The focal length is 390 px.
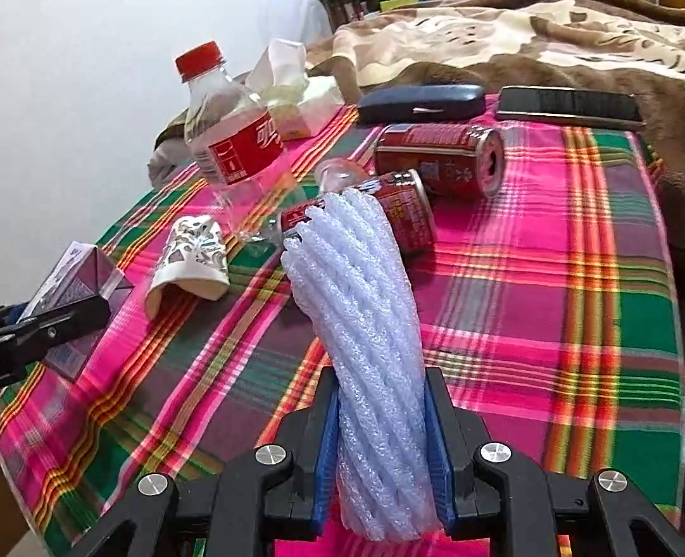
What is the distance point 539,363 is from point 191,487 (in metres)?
0.150

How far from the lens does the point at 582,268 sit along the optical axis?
18.7 centimetres

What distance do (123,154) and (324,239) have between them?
148.2 cm

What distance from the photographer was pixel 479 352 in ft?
0.571

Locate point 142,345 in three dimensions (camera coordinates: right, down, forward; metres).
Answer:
(-0.148, 0.048, 0.259)

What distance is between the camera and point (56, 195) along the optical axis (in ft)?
3.448

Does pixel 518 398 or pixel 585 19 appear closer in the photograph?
pixel 518 398

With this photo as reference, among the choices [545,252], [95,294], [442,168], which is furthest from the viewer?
[442,168]

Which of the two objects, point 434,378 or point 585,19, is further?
point 585,19

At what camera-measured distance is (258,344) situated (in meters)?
0.224

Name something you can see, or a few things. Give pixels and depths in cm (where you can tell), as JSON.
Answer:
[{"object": "dark glasses case", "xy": [420, 104]}, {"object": "white foam net sleeve", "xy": [366, 320]}, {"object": "phone", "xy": [569, 107], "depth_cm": 31.2}, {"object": "brown blanket", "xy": [670, 54], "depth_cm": 46.9}]

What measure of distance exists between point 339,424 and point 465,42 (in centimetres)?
94.2

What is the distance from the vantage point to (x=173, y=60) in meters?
1.347

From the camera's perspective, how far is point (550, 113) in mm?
310

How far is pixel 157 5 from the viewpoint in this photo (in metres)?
1.187

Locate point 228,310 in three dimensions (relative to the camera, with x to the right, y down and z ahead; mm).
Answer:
(-77, 21, 256)

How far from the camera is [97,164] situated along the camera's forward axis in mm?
1172

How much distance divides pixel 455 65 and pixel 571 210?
512mm
